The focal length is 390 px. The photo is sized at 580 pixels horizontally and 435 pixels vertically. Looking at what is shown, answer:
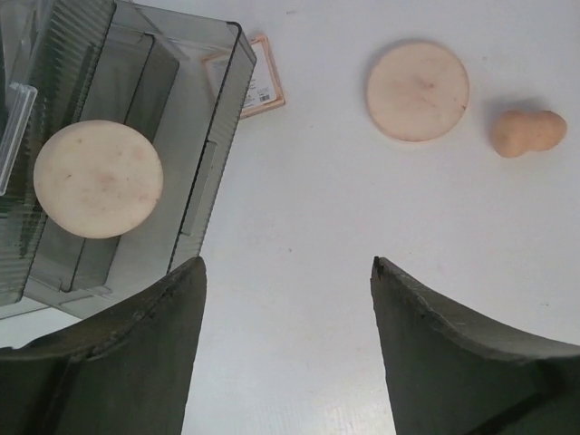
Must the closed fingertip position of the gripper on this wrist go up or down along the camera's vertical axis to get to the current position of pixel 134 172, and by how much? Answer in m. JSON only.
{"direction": "up", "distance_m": 0.053}

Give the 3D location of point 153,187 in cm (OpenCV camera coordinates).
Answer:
(-10.9, -2.4, 31.0)

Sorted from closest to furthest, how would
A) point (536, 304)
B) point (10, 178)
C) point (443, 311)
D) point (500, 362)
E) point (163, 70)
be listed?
point (500, 362)
point (443, 311)
point (10, 178)
point (536, 304)
point (163, 70)

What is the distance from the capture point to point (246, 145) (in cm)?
38.0

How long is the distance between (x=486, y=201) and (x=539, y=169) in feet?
0.169

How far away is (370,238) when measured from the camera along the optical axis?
0.355 metres

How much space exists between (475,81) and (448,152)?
68 millimetres

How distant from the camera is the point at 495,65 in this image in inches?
13.40

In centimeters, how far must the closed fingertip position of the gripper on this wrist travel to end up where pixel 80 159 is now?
20.7

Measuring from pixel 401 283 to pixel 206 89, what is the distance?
1.078ft

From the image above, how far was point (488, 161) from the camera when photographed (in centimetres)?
33.9

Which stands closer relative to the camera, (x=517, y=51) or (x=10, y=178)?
(x=10, y=178)

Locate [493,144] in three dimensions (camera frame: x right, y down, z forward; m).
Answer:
(0.171, -0.061, 0.325)

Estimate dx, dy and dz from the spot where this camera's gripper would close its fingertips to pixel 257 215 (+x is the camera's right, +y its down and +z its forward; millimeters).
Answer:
(-30, -20, 226)

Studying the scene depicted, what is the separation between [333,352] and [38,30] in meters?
0.345

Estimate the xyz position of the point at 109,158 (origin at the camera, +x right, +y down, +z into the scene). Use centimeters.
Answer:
(-13.5, -4.4, 28.9)

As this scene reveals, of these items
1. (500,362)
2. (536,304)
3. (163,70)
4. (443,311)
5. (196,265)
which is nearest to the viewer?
(500,362)

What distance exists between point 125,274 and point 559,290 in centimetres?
40.3

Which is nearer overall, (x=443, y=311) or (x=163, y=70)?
(x=443, y=311)

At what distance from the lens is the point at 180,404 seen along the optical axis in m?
0.114

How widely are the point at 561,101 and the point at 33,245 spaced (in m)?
0.443

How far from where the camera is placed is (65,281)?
1.123 feet

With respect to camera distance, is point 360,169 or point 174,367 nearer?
point 174,367

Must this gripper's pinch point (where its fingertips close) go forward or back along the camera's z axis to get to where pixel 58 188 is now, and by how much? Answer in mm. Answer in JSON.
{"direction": "forward", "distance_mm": 124}

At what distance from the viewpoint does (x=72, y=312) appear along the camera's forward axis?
376 millimetres

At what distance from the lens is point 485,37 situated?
0.343 metres

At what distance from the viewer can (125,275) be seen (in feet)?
1.307
